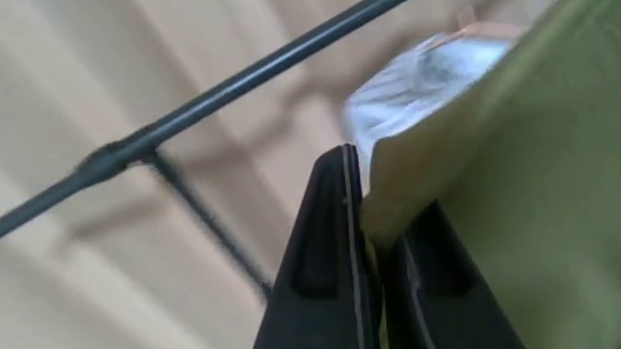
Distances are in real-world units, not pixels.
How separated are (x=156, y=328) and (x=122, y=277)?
0.16 metres

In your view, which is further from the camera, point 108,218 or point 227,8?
point 108,218

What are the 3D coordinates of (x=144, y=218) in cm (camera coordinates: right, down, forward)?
(-26.9, 7.2, 74.4)

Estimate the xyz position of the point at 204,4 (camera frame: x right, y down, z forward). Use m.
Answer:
(-0.137, -0.220, 0.595)

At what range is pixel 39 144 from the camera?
0.62 metres

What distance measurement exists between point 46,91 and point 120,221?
21.7cm

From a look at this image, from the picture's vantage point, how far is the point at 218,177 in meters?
0.73

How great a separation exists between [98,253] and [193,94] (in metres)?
0.28

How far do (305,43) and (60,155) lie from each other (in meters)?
0.39

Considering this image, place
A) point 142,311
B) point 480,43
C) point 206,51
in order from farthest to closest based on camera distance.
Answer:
point 142,311, point 206,51, point 480,43

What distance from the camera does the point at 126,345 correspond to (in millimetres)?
861

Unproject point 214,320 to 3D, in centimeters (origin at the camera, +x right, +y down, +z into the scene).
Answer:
(-18.2, 27.7, 86.1)

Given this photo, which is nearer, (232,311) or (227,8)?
(227,8)

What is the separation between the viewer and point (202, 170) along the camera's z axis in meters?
0.70

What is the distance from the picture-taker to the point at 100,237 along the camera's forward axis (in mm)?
690

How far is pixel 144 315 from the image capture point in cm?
78.8

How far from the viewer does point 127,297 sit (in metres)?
0.75

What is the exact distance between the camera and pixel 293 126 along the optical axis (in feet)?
2.37

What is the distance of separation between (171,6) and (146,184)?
283mm

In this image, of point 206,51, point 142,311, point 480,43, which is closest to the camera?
point 480,43

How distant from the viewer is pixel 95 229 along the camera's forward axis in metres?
0.69

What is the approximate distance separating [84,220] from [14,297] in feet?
0.64
